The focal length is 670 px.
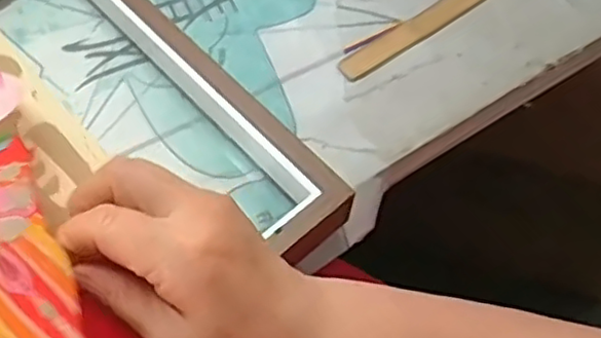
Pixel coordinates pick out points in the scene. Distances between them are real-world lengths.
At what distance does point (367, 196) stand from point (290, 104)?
8.7 centimetres

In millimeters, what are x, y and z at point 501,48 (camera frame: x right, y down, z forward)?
(150, -92, 533)

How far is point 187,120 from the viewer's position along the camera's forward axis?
1.561ft

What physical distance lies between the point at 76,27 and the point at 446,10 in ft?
0.964

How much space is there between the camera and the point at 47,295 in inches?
10.10

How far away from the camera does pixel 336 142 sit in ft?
1.561

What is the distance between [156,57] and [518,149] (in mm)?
652

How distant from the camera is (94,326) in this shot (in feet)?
0.914

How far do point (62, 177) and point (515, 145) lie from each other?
2.643ft

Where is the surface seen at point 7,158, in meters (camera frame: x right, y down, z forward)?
(-0.120, -0.004, 0.258)

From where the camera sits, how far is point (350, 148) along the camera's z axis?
474 millimetres

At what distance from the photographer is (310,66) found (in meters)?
0.507

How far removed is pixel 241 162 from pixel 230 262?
0.197m

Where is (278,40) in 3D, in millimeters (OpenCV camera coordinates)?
(-19, -99, 515)

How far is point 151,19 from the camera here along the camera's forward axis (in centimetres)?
47.2

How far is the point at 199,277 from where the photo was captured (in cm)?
25.7

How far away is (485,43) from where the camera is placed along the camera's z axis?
1.741 feet
